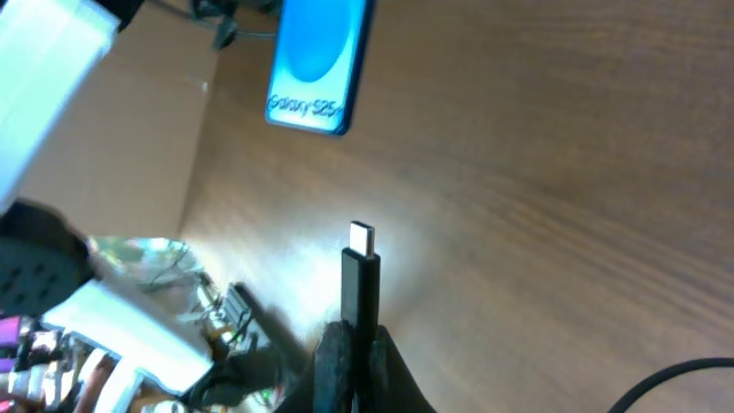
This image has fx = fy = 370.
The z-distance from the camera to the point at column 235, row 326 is 67 cm.
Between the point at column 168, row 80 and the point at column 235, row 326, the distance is 56 cm.
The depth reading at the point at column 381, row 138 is 49 cm.
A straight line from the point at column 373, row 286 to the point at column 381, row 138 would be 41 cm long.
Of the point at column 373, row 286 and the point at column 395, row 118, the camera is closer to the point at column 373, row 286.
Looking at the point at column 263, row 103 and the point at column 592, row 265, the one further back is the point at column 263, row 103.
